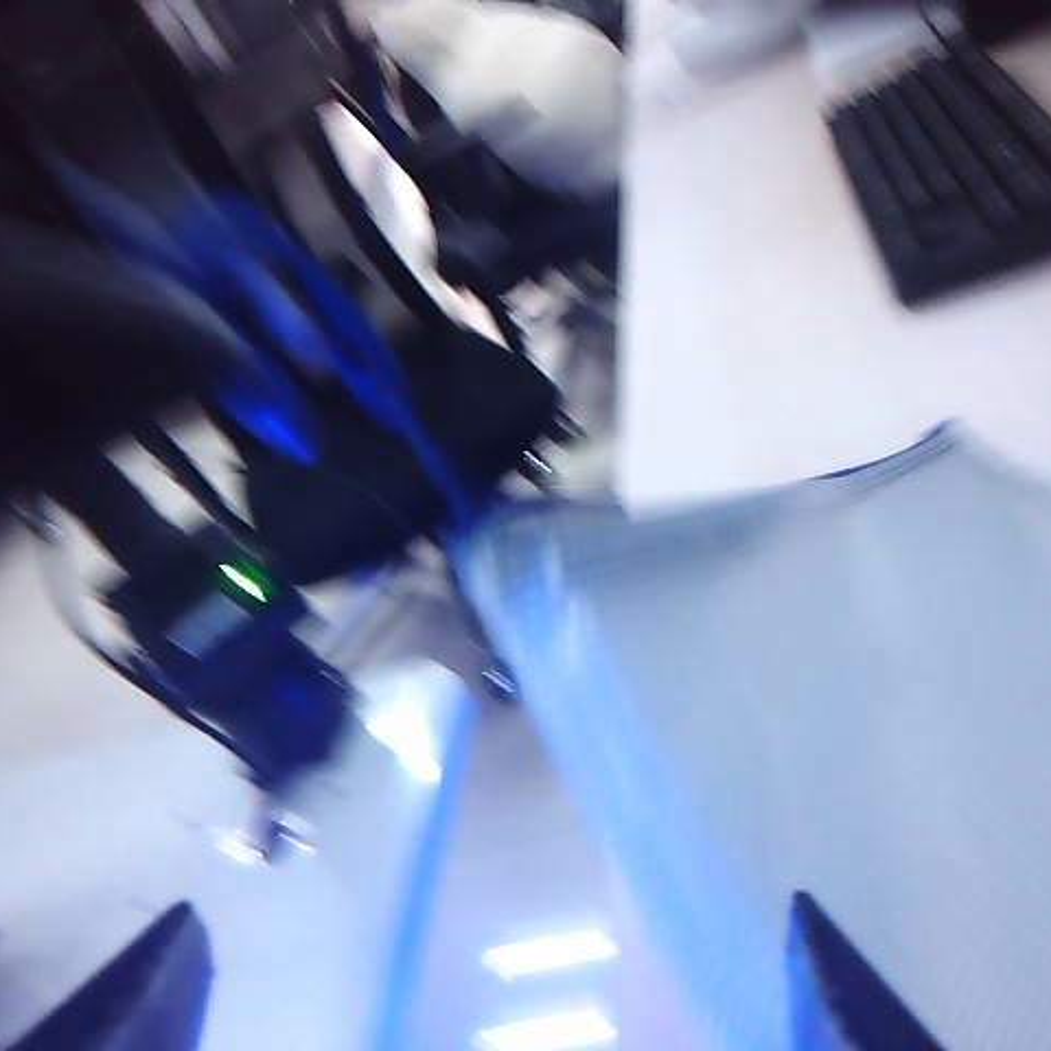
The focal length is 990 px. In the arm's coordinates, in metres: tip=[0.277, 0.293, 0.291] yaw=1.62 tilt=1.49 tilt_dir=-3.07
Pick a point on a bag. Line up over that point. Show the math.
Bag: pixel (940, 725)
Going straight down, the gripper lands: below the picture
Offset right in the picture ≈ 0.057 m
Offset up in the picture ≈ 0.221 m
Picture right, in the arm's axes = (cos(yaw), sin(yaw)) = (cos(1.62), sin(1.62)) = (-0.049, 0.999)
Picture up, in the arm's axes = (-sin(yaw), cos(yaw)) = (-0.999, -0.049)
Move = offset right × picture right + offset up × picture up = 0.057 × (-0.049, 0.999) + 0.221 × (-0.999, -0.049) = (-0.224, 0.046) m
New position = tip + move = (0.277, 0.293) + (-0.224, 0.046) = (0.053, 0.339) m
Length of the move = √((-0.224)² + 0.046²) = 0.229 m
Already lined up (within 0.02 m)? 0.229 ≥ 0.02, so no
